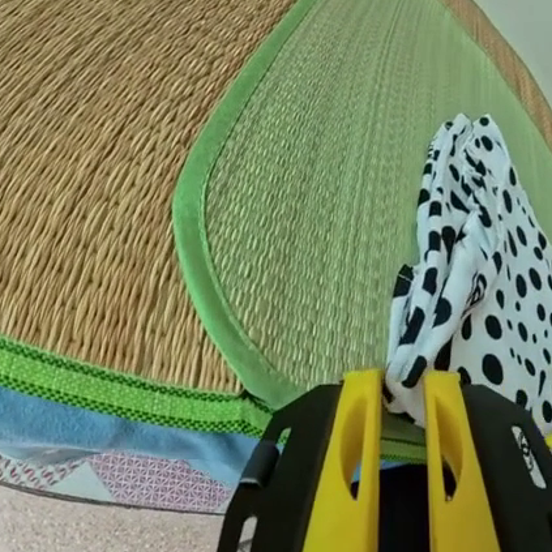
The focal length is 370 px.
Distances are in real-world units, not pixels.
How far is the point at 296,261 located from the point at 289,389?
0.279 feet

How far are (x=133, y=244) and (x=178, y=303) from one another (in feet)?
0.13

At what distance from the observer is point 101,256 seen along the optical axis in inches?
7.46

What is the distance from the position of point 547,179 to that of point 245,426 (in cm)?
94.7

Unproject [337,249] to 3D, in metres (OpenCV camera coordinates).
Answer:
(0.045, -0.020, 0.275)

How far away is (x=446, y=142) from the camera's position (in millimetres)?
403

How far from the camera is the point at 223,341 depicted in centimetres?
19.5

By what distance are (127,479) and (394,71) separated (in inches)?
35.09

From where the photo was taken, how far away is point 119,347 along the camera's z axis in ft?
0.58

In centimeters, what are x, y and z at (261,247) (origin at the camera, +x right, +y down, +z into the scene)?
(-0.9, -1.8, 23.5)

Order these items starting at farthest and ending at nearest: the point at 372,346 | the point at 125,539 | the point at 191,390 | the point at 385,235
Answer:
the point at 125,539, the point at 385,235, the point at 372,346, the point at 191,390

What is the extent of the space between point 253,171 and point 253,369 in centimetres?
13.6

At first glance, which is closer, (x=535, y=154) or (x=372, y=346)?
(x=372, y=346)

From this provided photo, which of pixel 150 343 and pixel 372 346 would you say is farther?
pixel 372 346

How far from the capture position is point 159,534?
2.295ft

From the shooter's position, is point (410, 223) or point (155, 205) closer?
point (155, 205)

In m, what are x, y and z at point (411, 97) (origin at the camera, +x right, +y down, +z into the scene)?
(0.156, -0.244, 0.446)

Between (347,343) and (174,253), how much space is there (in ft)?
0.41

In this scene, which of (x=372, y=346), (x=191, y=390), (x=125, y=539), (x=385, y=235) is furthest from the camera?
(x=125, y=539)

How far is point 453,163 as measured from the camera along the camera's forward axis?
0.39 metres

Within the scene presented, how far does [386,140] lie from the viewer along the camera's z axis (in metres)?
0.37

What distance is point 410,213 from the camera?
349 millimetres

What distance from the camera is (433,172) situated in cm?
37.7
